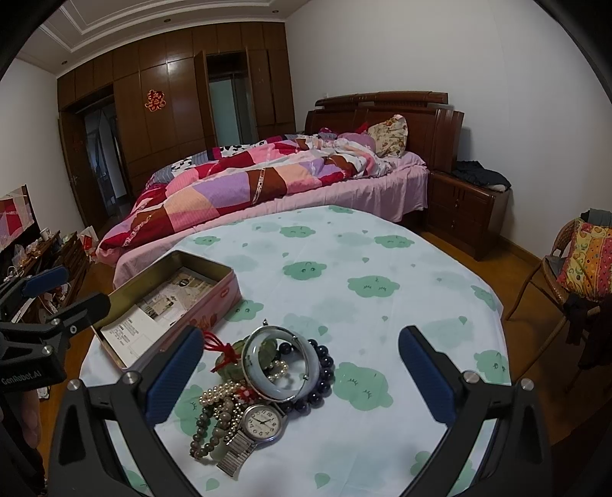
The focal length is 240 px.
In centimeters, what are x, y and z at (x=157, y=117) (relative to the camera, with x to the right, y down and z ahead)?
(-187.2, -190.8, 226.3)

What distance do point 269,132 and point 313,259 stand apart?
3.354m

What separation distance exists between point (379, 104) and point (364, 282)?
209.3 cm

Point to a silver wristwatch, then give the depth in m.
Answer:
(262, 423), 0.161 m

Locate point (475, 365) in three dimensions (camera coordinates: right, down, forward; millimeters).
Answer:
(180, 106, 170)

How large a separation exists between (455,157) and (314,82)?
2.238 meters

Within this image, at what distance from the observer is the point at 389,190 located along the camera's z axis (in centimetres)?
124.5

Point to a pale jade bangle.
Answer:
[281,363]

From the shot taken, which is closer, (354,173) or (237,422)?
(237,422)

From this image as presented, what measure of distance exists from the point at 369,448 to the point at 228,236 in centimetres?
43.4

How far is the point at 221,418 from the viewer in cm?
15.6

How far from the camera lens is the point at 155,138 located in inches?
94.54

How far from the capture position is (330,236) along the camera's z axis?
423 millimetres

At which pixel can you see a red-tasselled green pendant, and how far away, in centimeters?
(226, 354), 20.8 centimeters

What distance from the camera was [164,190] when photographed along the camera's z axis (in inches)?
45.33

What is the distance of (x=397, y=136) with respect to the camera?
4.732 feet

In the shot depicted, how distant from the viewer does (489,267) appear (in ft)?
3.741

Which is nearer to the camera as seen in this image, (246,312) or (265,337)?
(265,337)

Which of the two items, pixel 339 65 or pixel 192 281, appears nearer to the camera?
pixel 192 281

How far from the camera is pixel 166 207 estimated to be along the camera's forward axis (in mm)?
892
